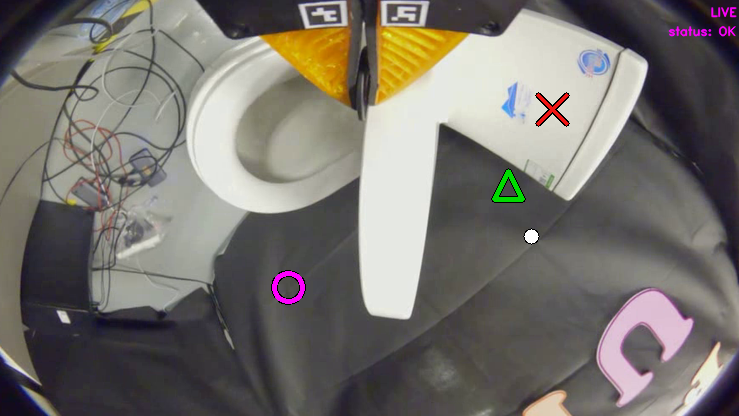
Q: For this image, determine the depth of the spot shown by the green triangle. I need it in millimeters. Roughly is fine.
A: 598
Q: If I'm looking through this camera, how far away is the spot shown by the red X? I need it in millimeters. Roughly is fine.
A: 297
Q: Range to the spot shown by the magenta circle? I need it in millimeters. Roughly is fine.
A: 754
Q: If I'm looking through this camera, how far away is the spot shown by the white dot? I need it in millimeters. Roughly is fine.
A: 548
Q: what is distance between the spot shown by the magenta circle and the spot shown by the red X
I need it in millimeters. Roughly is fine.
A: 788
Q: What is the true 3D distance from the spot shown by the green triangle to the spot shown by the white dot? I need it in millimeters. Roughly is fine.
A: 147
